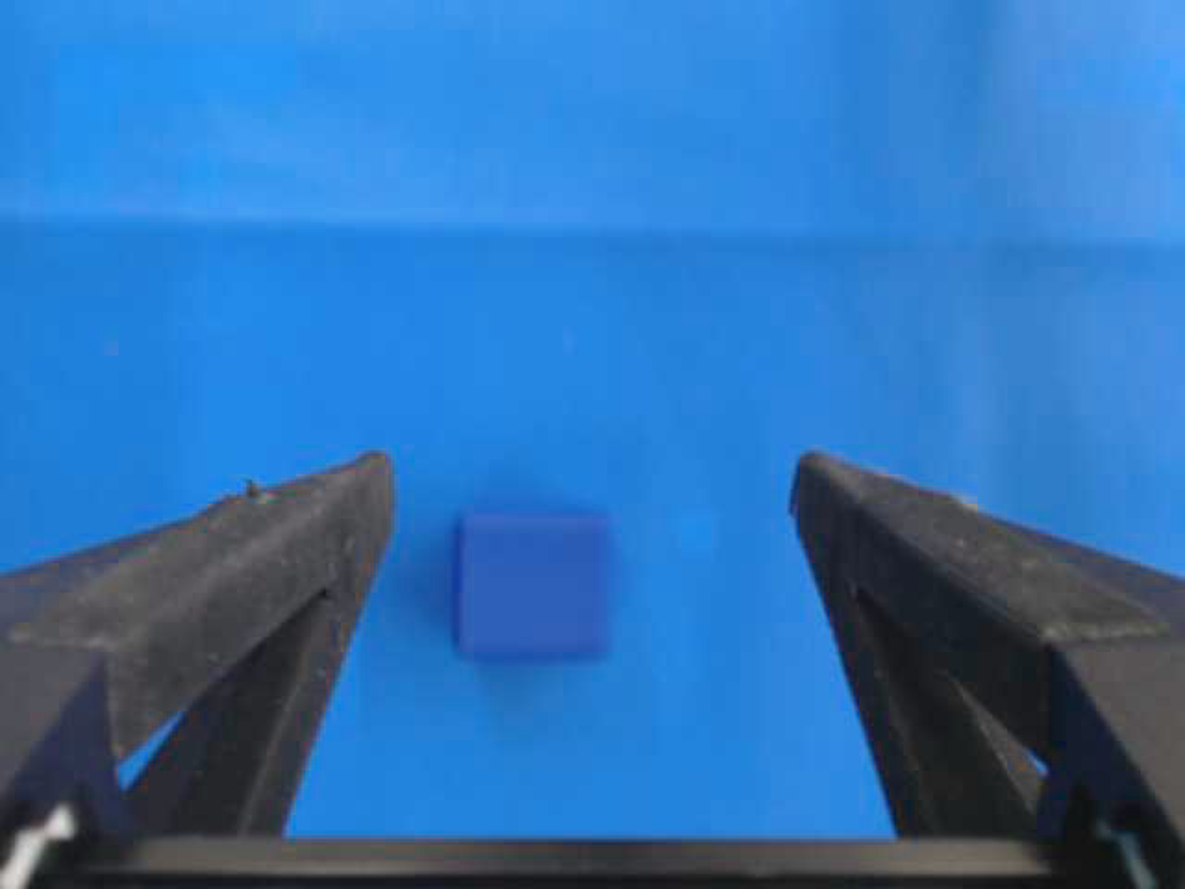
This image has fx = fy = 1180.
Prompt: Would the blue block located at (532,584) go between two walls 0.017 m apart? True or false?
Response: false

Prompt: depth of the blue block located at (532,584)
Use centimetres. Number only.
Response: 29.0

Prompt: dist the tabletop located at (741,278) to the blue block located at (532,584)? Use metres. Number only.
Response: 0.114

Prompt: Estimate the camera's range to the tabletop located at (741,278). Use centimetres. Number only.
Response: 34.3

